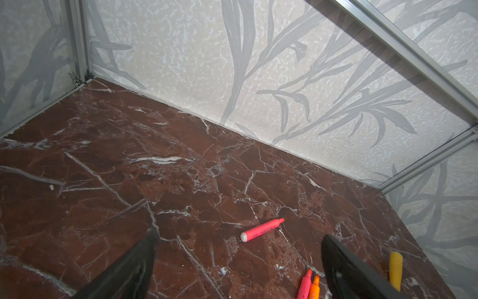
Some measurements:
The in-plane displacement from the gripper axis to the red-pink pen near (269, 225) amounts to 6.9 centimetres right and 20.3 centimetres down.
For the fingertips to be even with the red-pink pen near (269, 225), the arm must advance 18.3 centimetres.
